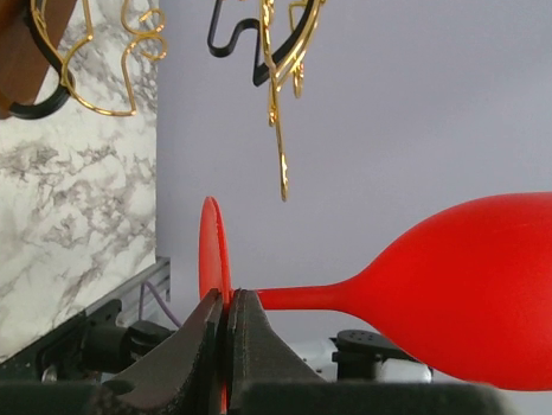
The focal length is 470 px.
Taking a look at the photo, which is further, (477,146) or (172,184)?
(172,184)

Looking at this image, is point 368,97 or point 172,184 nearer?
point 368,97

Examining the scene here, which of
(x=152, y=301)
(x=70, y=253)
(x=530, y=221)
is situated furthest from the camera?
(x=152, y=301)

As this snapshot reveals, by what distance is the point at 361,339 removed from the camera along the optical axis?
0.590 m

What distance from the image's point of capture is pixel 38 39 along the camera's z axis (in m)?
0.403

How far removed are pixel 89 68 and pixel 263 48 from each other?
0.395 meters

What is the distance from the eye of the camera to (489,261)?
166 mm

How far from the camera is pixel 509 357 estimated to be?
161mm

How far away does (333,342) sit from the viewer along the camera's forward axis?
24.01 inches

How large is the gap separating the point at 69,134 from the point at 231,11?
0.390 m

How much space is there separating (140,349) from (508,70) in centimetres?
68.4

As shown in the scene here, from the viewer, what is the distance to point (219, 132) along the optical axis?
82.9cm

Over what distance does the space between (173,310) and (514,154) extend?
0.661 metres

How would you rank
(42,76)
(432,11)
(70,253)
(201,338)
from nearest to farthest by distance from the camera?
1. (201,338)
2. (42,76)
3. (70,253)
4. (432,11)

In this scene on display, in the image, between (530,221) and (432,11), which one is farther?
(432,11)

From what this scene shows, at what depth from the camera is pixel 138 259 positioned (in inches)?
30.22

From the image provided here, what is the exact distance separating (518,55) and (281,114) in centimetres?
37.7

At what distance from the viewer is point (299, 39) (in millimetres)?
382

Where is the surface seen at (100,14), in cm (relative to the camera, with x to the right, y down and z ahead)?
(-22.6, -24.7, 60.0)

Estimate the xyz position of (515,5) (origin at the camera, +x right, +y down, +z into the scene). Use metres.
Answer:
(0.362, -0.305, 0.739)

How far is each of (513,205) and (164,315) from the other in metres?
0.809

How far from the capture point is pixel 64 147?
537 millimetres

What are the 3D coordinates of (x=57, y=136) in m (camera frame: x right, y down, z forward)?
(-0.250, -0.080, 0.522)
